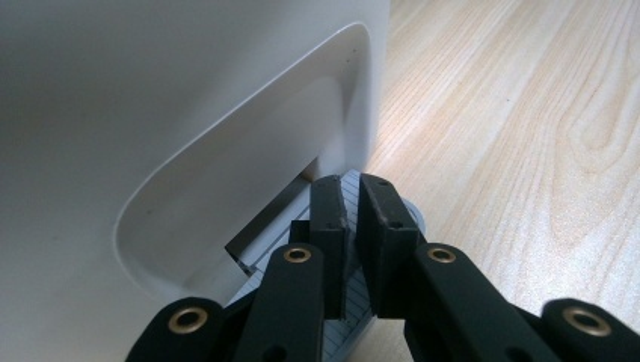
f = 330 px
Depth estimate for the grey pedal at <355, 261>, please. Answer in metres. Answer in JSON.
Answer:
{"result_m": 0.094}
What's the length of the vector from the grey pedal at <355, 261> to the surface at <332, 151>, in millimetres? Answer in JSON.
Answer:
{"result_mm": 42}
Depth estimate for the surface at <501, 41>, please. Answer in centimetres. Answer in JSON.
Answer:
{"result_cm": 18.4}
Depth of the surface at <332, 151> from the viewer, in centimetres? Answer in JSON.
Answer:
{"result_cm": 11.9}
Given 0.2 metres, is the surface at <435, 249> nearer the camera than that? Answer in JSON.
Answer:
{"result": true}
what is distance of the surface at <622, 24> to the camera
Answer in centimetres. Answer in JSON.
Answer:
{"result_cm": 17.8}
